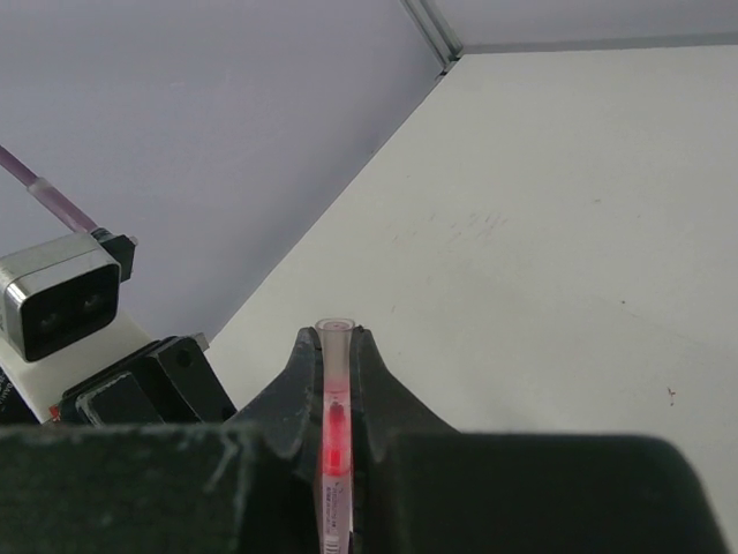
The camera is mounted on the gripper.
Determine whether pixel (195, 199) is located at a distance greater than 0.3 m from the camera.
yes
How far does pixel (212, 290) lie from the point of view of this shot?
Somewhere near 0.751 m.
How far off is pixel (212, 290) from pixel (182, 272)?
Somewhere around 0.055 m.
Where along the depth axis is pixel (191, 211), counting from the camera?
Roughly 0.691 m from the viewpoint.
